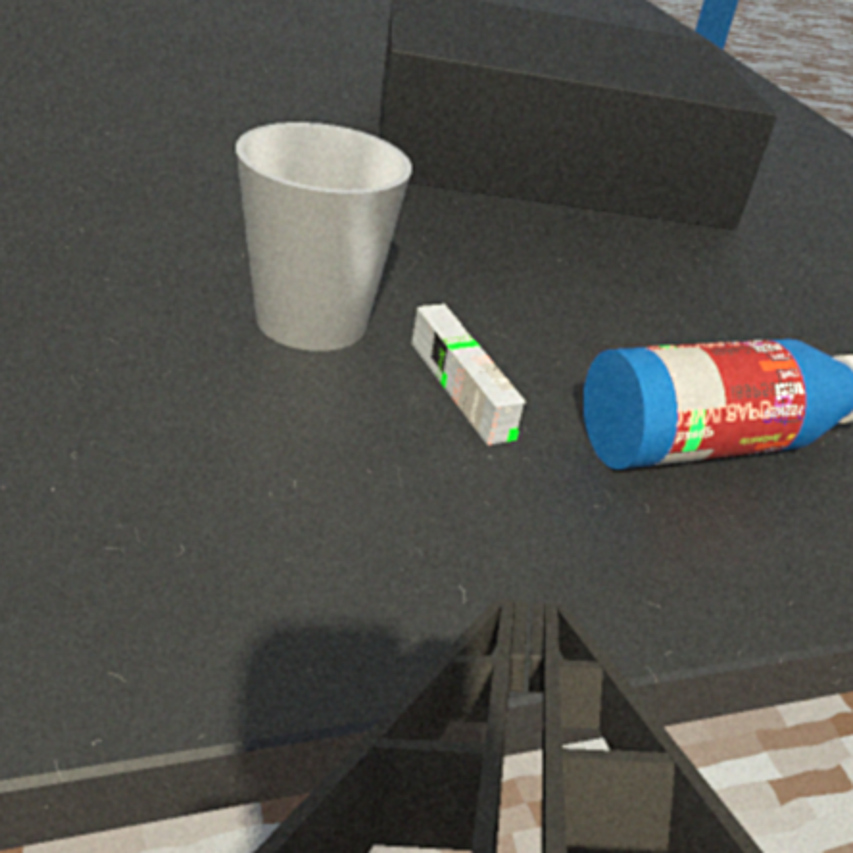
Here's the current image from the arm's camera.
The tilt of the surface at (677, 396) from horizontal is 44 deg.
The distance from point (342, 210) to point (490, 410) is 9.7 centimetres.
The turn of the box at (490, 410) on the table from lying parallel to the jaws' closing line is 59 deg.
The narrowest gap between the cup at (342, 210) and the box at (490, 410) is 2.0 centimetres.
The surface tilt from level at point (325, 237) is 82 deg.
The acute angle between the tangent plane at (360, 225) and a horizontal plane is 82 deg.
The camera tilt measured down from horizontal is 37 deg.
